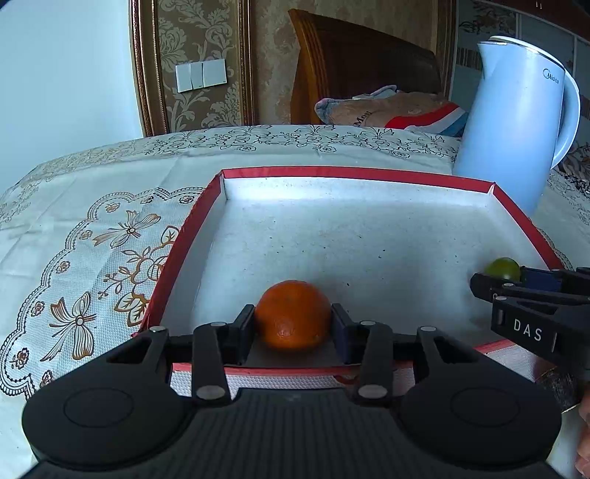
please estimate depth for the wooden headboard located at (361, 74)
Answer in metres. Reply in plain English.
The camera sees the wooden headboard located at (361, 74) at a depth of 1.137 metres.
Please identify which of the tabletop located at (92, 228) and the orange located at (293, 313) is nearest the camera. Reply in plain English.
Between the tabletop located at (92, 228) and the orange located at (293, 313), the one that comes first in depth is the orange.
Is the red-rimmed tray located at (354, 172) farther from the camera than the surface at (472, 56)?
No.
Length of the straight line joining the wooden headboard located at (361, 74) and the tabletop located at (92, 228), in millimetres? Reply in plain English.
Straight-line distance, the wooden headboard located at (361, 74) to the tabletop located at (92, 228): 1333 millimetres.
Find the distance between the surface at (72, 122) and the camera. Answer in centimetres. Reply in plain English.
The surface at (72, 122) sits 55.2 centimetres from the camera.
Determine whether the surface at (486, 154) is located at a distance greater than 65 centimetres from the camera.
No.
